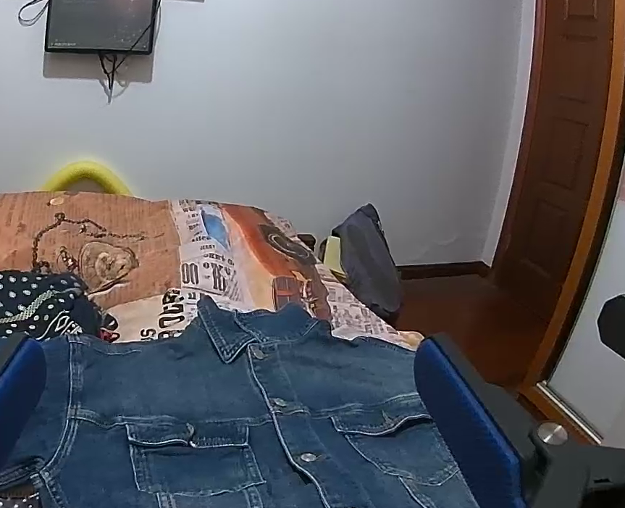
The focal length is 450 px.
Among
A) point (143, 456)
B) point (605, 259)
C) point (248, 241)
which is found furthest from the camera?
point (605, 259)

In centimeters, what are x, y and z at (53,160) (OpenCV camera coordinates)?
(-95.9, -34.2, 143.4)

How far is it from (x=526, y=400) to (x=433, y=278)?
104.4 cm

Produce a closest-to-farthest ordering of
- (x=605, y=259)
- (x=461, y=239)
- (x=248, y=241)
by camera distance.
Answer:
(x=248, y=241), (x=605, y=259), (x=461, y=239)

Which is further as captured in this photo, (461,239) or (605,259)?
(461,239)

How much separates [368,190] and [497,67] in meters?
0.988

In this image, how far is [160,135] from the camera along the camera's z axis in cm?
156.7

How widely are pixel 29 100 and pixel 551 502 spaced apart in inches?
68.48

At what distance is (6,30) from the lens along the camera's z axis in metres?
1.163

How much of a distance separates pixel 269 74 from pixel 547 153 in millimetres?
1445

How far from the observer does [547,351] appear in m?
1.335

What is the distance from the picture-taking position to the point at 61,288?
0.553m

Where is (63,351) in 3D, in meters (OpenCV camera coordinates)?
(-0.278, 0.118, 0.443)

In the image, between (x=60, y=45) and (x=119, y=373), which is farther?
(x=60, y=45)

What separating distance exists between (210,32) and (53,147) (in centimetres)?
73.5

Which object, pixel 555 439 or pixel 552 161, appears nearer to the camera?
pixel 555 439

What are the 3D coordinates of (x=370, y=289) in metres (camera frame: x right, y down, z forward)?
(0.242, 0.147, 1.836)

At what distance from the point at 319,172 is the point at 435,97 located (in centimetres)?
68.8

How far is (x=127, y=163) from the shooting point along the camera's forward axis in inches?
61.41

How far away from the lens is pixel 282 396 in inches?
20.53

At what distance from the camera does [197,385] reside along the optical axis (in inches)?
20.20

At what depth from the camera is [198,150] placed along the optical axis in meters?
1.650

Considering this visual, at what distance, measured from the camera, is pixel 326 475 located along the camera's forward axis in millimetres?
371
